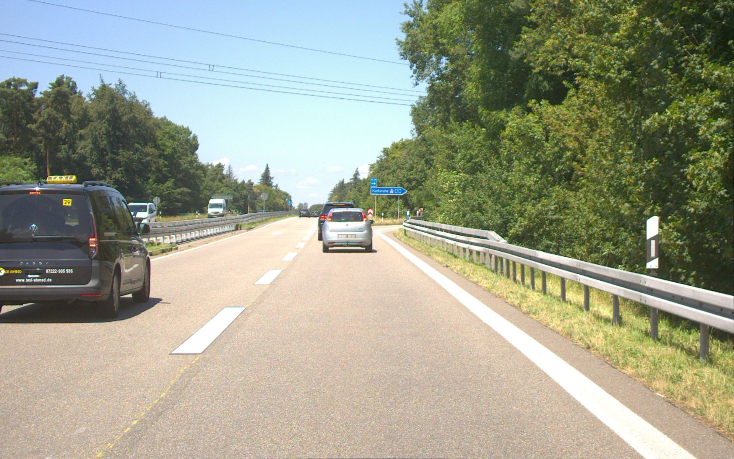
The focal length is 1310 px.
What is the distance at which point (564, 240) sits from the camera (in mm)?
36251

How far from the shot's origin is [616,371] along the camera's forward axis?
12.6 metres

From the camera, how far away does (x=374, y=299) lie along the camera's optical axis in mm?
23016

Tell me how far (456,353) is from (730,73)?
4251 millimetres

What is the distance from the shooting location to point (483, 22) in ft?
162

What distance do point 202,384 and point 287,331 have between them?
5.13m

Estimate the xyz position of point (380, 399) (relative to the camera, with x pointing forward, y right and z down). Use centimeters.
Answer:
(1068, 13, 141)

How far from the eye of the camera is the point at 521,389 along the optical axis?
11.3 metres

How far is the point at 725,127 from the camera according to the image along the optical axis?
12806 mm

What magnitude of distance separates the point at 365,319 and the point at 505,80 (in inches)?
1188

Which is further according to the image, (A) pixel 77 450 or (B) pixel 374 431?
(B) pixel 374 431

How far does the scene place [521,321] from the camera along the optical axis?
18323mm

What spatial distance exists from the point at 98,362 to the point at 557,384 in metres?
4.66

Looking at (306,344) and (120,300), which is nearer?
(306,344)

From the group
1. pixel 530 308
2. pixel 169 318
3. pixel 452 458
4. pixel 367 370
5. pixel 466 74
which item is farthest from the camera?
pixel 466 74

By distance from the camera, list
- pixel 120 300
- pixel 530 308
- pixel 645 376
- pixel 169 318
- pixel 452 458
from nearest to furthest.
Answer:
pixel 452 458 → pixel 645 376 → pixel 120 300 → pixel 169 318 → pixel 530 308

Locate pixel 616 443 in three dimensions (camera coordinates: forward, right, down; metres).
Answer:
(8.77, 1.69, 1.45)

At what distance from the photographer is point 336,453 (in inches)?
326

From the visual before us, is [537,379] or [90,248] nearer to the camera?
[537,379]

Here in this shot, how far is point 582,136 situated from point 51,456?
27591 mm

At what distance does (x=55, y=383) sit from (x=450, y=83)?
59.2m

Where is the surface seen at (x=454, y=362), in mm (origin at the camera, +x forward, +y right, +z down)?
(13290, 916, 1390)

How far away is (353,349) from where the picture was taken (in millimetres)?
14578
